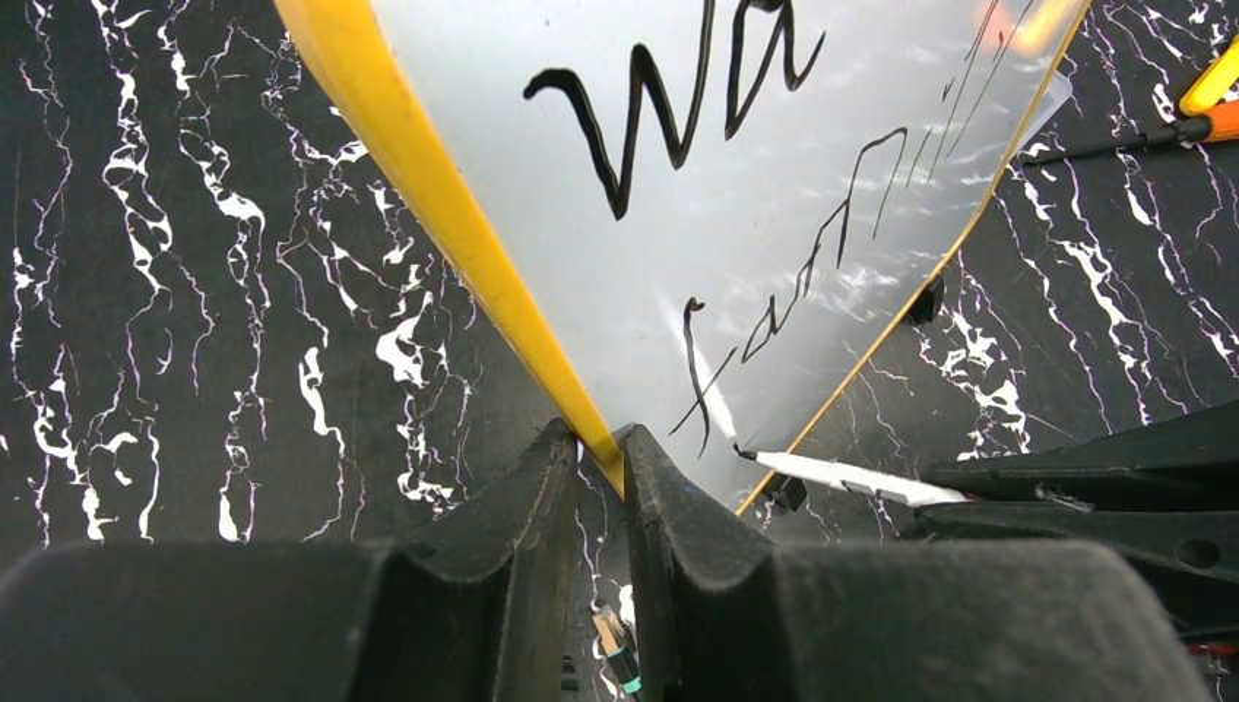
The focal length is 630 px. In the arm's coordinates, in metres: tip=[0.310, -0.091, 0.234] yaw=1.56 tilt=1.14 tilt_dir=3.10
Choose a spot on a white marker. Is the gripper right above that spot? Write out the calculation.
White marker: pixel (880, 486)
Spot straight below the gripper: (598, 432)
Error right in the image ≈ 0.114 m
Error up in the image ≈ -0.007 m
Image right, in the arm's axes = (cos(yaw), sin(yaw)) = (cos(1.56), sin(1.56)) = (0.011, 1.000)
Image up, in the arm's axes = (-sin(yaw), cos(yaw)) = (-1.000, 0.011)
Move = error right · image right + error up · image up = 0.114 · (0.011, 1.000) + (-0.007) · (-1.000, 0.011) = (0.008, 0.114) m
Target = tip + move = (0.310, -0.091) + (0.008, 0.114) = (0.318, 0.023) m
Distance to move = √(0.008² + 0.114²) = 0.114 m
Lined up (within 0.02 m)? 0.114 ≥ 0.02, so no
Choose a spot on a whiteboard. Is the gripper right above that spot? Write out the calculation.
Whiteboard: pixel (729, 160)
Spot straight below the gripper: (598, 432)
Error right in the image ≈ 0.019 m
Error up in the image ≈ 0.038 m
Image right, in the arm's axes = (cos(yaw), sin(yaw)) = (cos(1.56), sin(1.56)) = (0.011, 1.000)
Image up, in the arm's axes = (-sin(yaw), cos(yaw)) = (-1.000, 0.011)
Move = error right · image right + error up · image up = 0.019 · (0.011, 1.000) + 0.038 · (-1.000, 0.011) = (-0.038, 0.019) m
Target = tip + move = (0.310, -0.091) + (-0.038, 0.019) = (0.272, -0.072) m
Distance to move = √((-0.038)² + 0.019²) = 0.042 m
Lined up (within 0.02 m)? 0.042 ≥ 0.02, so no
